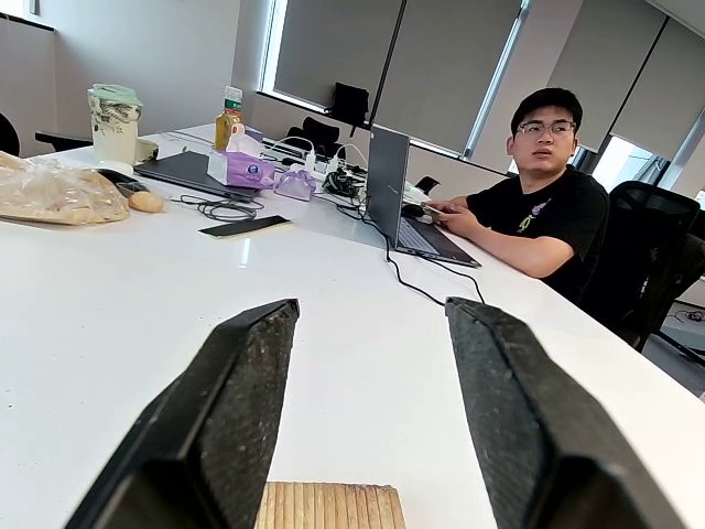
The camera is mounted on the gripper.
Give me the range from the camera to the point at (398, 362). (in centimeters)
~39.1 cm

Distance of the point at (382, 239) from the lens? (in centimeters)
~80.2 cm

need distance the point at (91, 209) to the point at (398, 362)
(in centimeters)
~45.3 cm

Of the point at (321, 447) and the point at (174, 386), which has the smaller depth?
the point at (174, 386)

Is the point at (61, 377) more than 15 cm from where the picture was taken? True or false?
true

What's the depth to the point at (94, 88)? (in centimeters)
~62.3 cm

Quick sanity check: the point at (91, 209) more than 24 cm out from the camera? True or false?
true

